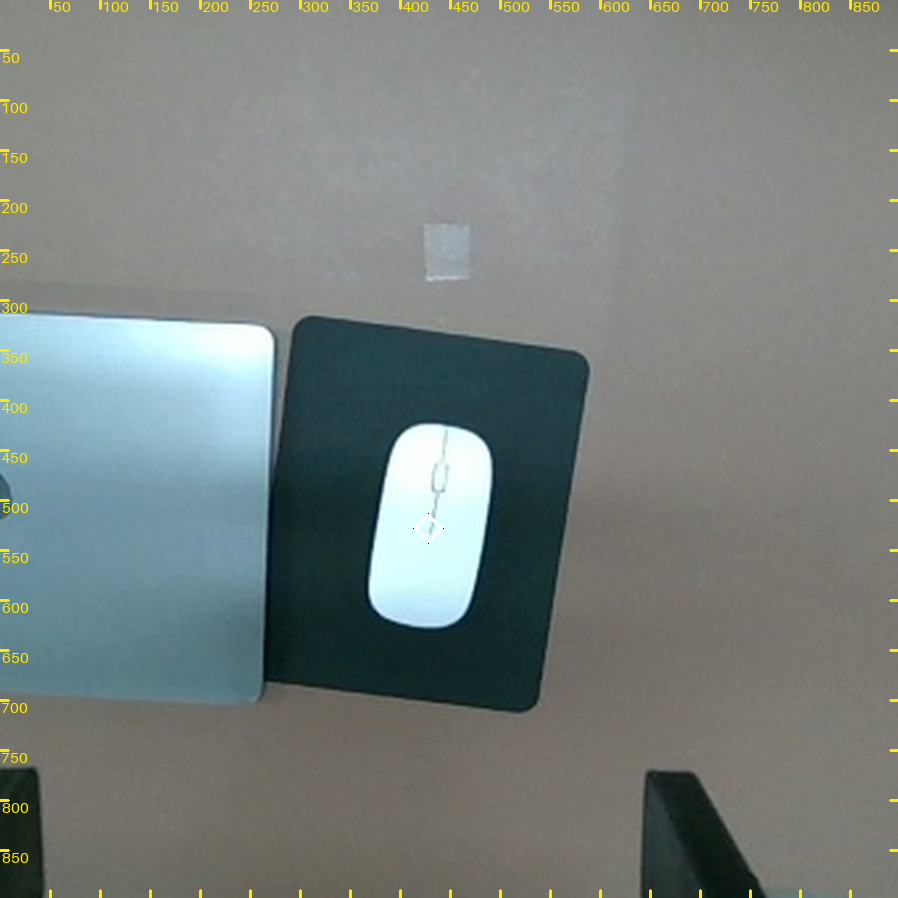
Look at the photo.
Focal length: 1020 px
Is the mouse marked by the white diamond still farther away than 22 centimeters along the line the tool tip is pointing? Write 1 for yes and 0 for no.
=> 1
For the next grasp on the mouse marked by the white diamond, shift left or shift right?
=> right
